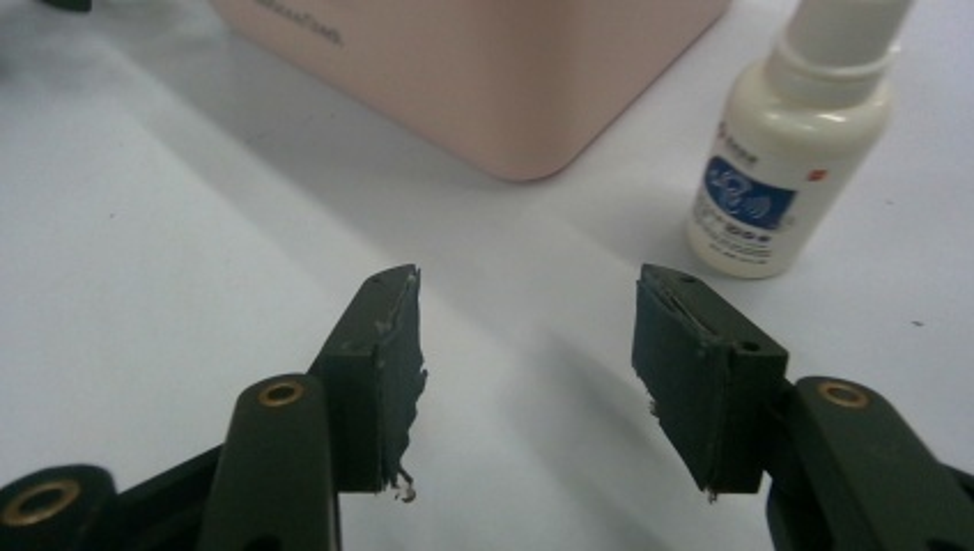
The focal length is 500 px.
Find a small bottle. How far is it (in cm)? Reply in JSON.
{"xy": [807, 111], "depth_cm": 9.6}
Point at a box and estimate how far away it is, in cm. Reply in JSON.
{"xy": [506, 74], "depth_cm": 13.0}
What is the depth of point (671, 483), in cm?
11.3
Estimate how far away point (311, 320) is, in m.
0.149
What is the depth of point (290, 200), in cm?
17.7
